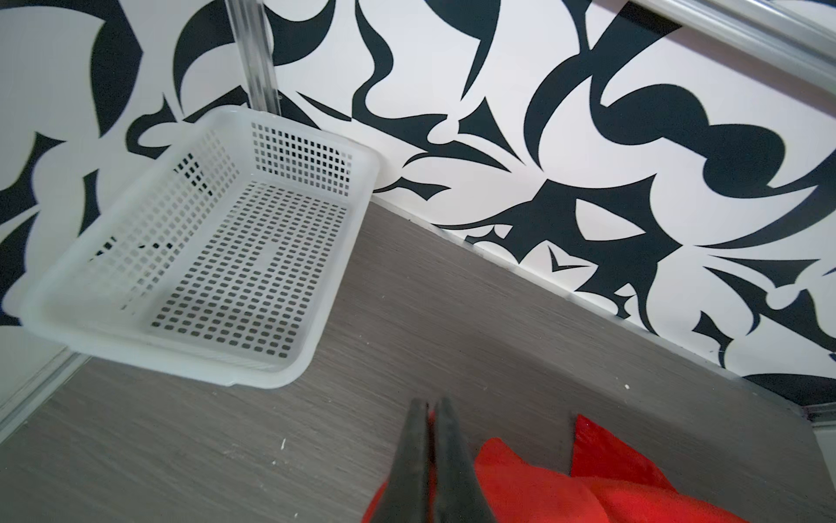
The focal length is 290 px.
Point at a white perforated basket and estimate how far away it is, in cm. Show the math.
Pixel: (193, 287)
Edges: (155, 369), (246, 108)
Apparent size = √((246 − 155)² + (369 − 108)²) = 276 px
Real size ≈ 36.2 cm
Distance from the camera = focal length × real size ÷ apparent size = 290 × 36.2 ÷ 276 = 38.0 cm
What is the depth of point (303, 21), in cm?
41.1
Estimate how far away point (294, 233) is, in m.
0.479
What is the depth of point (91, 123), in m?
0.315
